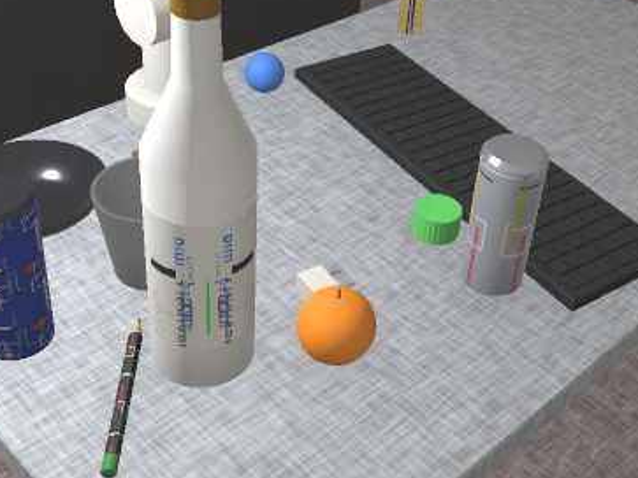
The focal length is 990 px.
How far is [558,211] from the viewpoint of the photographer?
89.6 centimetres

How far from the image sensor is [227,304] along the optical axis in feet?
2.28

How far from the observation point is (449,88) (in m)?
1.06

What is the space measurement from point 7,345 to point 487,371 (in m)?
0.35

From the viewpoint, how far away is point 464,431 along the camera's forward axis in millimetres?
716

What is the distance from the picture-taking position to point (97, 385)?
0.74 meters

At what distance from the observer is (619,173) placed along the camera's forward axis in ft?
3.22

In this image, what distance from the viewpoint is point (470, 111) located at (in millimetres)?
1024

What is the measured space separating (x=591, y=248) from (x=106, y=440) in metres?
0.43

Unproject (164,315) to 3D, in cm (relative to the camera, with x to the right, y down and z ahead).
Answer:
(-10.6, 5.2, 70.3)

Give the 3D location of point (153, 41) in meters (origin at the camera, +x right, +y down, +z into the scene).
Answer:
(-0.153, -0.183, 0.925)

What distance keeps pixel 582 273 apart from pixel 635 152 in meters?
0.24

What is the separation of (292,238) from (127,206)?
0.14 meters

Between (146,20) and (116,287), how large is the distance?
260mm

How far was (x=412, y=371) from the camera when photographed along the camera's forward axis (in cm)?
75.9

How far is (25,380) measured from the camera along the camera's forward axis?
0.74 m

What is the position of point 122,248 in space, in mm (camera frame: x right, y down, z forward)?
(-151, 7, 783)
